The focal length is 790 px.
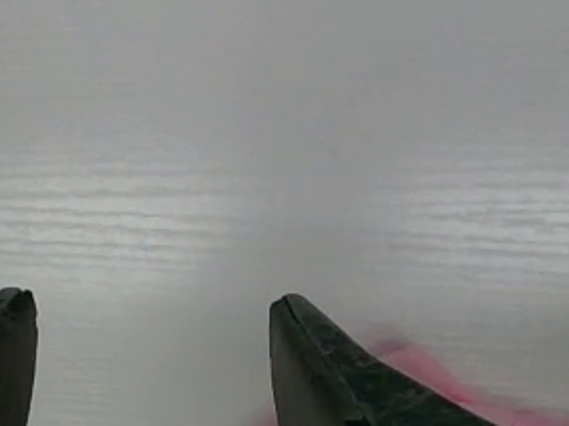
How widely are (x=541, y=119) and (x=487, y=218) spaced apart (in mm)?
42

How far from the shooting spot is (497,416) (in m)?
0.293

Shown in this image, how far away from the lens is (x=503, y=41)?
0.306m

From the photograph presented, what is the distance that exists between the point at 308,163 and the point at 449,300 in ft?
0.237

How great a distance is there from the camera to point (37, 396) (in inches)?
11.30

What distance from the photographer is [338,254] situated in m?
0.298

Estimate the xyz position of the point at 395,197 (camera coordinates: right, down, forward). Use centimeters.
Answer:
(4.0, -0.6, 30.0)

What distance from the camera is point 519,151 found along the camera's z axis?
30.4 centimetres

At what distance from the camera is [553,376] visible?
300 mm

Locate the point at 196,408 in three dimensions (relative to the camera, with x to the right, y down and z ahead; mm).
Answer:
(-33, 73, 291)

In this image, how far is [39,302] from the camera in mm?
289

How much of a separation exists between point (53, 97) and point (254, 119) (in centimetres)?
7.7

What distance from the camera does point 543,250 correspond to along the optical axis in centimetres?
30.3

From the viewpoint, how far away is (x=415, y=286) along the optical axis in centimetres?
29.9

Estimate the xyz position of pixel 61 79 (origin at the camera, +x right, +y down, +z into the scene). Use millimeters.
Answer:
(-86, -51, 294)

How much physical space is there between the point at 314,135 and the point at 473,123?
59 mm

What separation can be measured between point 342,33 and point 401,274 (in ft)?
0.305

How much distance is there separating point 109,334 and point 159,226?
4.5 centimetres
